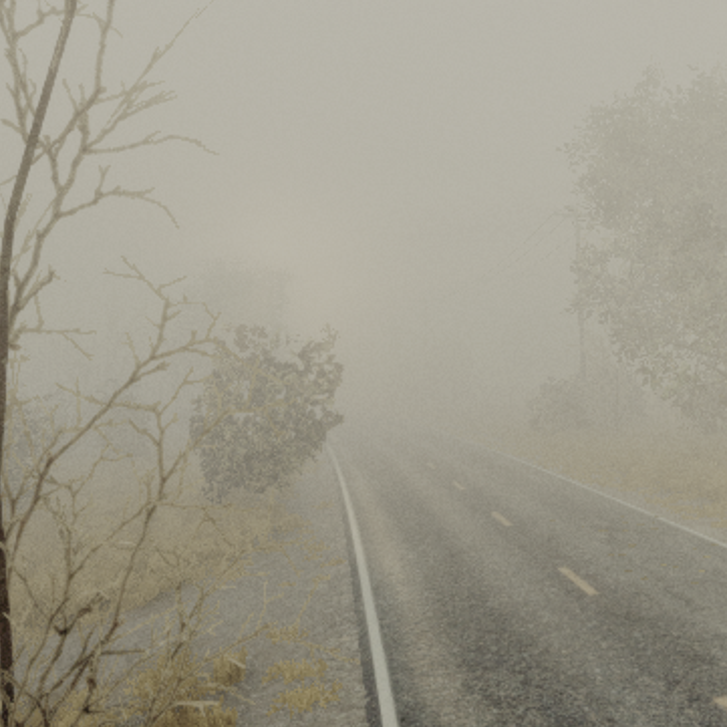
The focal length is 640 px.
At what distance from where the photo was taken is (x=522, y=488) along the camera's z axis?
65.4 feet

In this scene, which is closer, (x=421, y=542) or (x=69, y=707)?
(x=69, y=707)

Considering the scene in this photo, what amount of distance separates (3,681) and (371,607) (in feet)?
24.2

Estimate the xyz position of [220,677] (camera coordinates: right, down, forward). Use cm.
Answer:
(-187, 426, 938)

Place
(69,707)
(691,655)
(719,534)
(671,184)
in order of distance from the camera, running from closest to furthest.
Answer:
(691,655), (69,707), (719,534), (671,184)

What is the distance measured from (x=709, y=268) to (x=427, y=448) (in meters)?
16.6

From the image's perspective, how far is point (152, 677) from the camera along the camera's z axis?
362 inches

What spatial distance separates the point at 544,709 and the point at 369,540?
8.79 meters

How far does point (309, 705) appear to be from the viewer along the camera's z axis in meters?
8.58

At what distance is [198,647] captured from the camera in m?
11.2

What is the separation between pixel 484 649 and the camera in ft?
30.1

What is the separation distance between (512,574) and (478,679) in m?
3.87

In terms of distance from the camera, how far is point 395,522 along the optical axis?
17.4 metres

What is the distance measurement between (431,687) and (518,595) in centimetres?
313

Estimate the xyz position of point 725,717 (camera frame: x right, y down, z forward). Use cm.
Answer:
(386, 375, 668)

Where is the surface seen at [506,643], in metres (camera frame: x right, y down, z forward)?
(2.08, 3.95, 9.23)

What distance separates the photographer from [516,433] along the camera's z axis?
3321cm

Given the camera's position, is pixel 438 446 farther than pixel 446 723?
Yes

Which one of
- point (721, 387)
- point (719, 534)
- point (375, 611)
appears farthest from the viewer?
point (721, 387)

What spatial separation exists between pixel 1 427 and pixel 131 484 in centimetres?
2741

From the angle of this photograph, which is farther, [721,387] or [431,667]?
[721,387]
